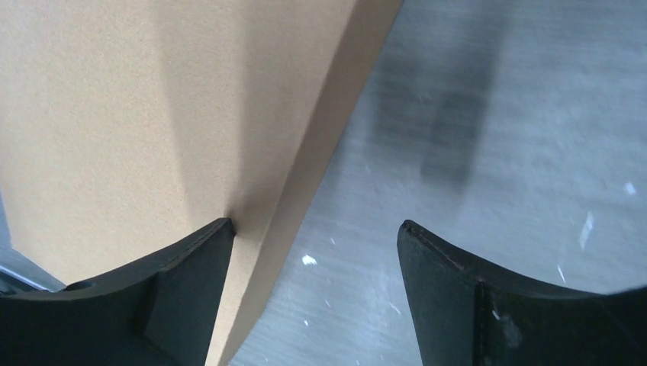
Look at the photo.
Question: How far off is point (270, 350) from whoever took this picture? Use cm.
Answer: 29.1

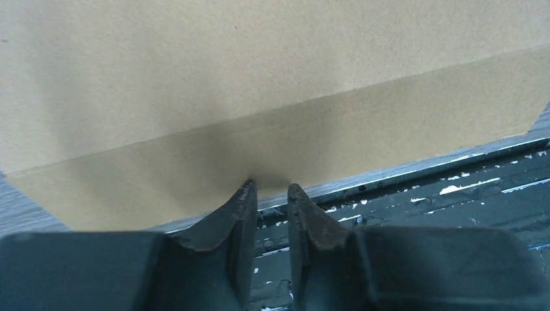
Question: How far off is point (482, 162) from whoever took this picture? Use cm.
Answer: 18.7

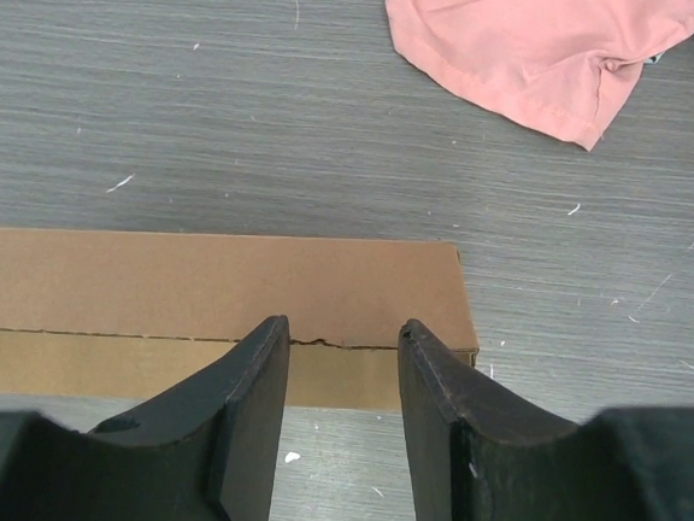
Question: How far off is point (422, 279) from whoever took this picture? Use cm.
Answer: 18.8

